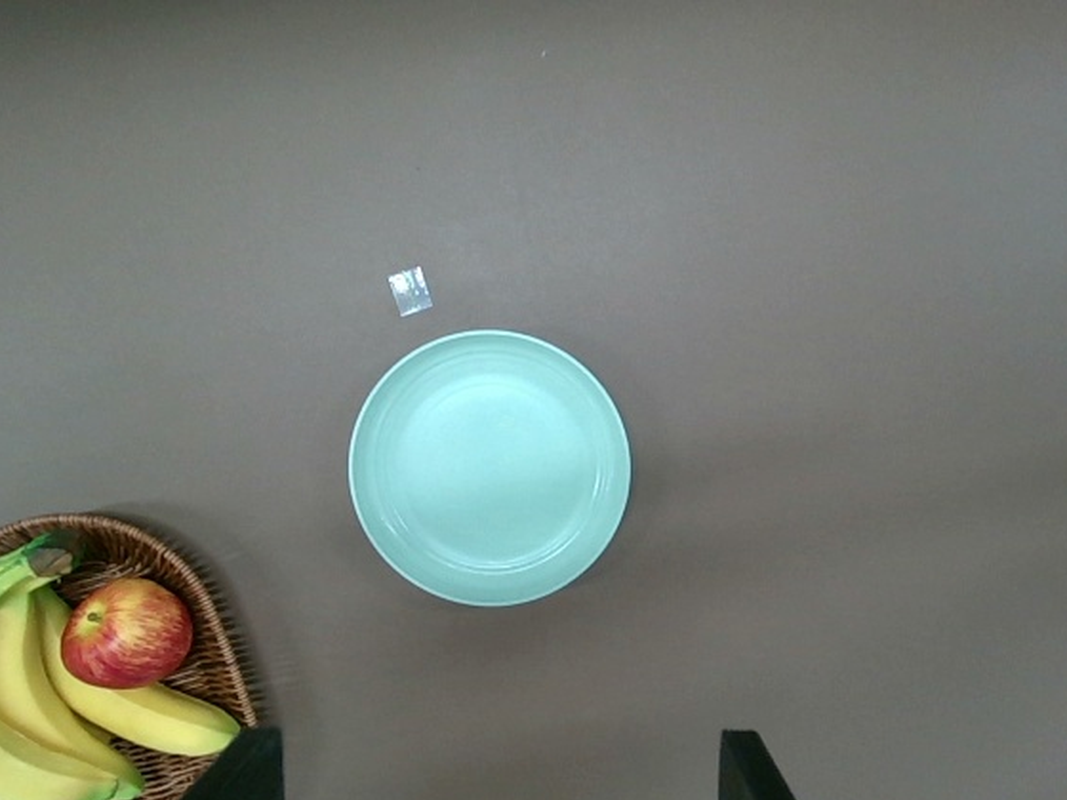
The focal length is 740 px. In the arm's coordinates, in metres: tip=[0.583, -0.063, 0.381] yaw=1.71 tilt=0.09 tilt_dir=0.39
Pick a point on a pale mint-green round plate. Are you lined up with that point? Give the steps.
Pale mint-green round plate: at (488, 446)
Going straight down, the gripper lands at: (524, 457)
Gap right in the picture ≈ -0.025 m
Gap up in the picture ≈ 0.009 m
Picture right, in the arm's axes = (cos(yaw), sin(yaw)) = (cos(1.71), sin(1.71)) = (-0.139, 0.990)
Picture up, in the arm's axes = (-sin(yaw), cos(yaw)) = (-0.990, -0.139)
Move = gap right · picture right + gap up · picture up = -0.025 · (-0.139, 0.990) + 0.009 · (-0.990, -0.139) = (-0.005, -0.026) m
New position = tip + move = (0.583, -0.063) + (-0.005, -0.026) = (0.578, -0.089) m
Distance to move = √((-0.005)² + (-0.026)²) = 0.026 m
Lined up (within 0.02 m)? 0.026 ≥ 0.02, so no
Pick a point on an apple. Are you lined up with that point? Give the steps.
Apple: at (128, 637)
Going straight down, the gripper lands at: (524, 457)
Gap right in the picture ≈ -0.262 m
Gap up in the picture ≈ -0.101 m
Picture right, in the arm's axes = (cos(yaw), sin(yaw)) = (cos(1.71), sin(1.71)) = (-0.139, 0.990)
Picture up, in the arm's axes = (-sin(yaw), cos(yaw)) = (-0.990, -0.139)
Move = gap right · picture right + gap up · picture up = -0.262 · (-0.139, 0.990) + (-0.101) · (-0.990, -0.139) = (0.136, -0.245) m
New position = tip + move = (0.583, -0.063) + (0.136, -0.245) = (0.719, -0.308) m
Distance to move = √(0.136² + (-0.245)²) = 0.280 m
Lined up (within 0.02 m)? 0.280 ≥ 0.02, so no
